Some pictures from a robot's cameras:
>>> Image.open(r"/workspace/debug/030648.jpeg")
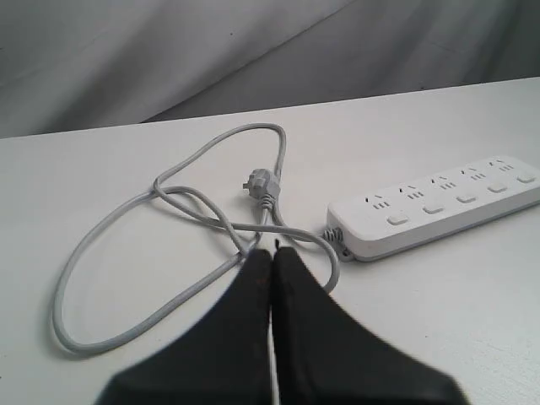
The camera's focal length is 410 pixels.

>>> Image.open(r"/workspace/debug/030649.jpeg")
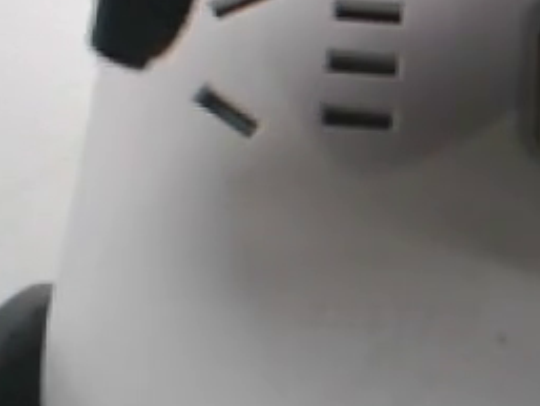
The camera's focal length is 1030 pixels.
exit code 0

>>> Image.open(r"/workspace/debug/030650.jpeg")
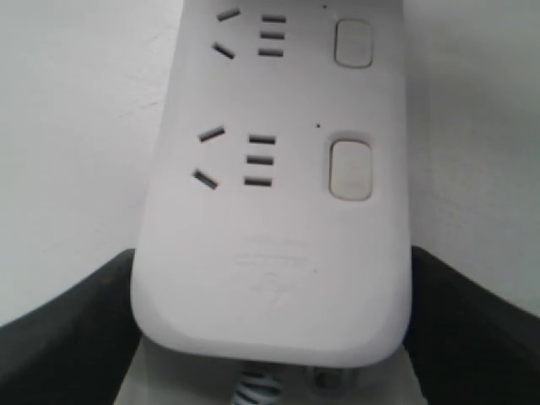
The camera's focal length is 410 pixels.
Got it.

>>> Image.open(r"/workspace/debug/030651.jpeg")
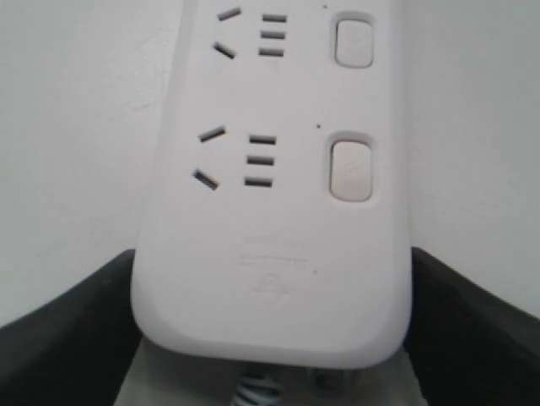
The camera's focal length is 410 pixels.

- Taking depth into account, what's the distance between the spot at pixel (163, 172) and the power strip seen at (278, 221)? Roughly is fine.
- 3 centimeters.
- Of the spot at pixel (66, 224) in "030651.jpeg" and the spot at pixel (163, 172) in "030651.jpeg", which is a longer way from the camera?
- The spot at pixel (66, 224) in "030651.jpeg".
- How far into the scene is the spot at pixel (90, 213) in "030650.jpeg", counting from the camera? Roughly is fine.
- 14 centimeters.
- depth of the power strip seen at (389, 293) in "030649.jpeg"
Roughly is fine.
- 10 centimeters.
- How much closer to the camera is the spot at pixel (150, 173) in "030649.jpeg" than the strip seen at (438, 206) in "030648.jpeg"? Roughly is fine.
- 29 centimeters.
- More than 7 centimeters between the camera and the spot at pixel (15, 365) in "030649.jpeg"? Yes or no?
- Yes.
